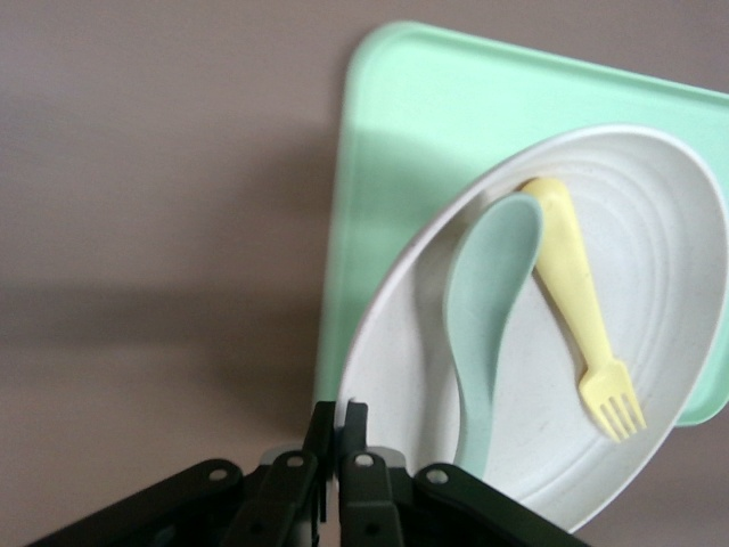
Q: What distance is the point at 509,286 from the camera at in millimetres? Roughly is fine. Just the number.
A: 168
Q: farther from camera: the tray at 457,125 than the fork at 576,296? (yes/no)
A: Yes.
Q: I want to know how far the plate at 672,284 is from the camera. In millimetres, please. Roughly is fine. Just the number.
A: 202
Q: Please report the distance between the lens and the point at 548,516. In millimetres, please. Roughly is fine. Just the number.
A: 222
Q: the depth at the point at 121,367 in millimetres? Roughly is fine. Just the number.
A: 246
Q: At what distance from the camera does the point at 260,88 appear in millimetres? Roughly is fine. Just the number.
A: 227
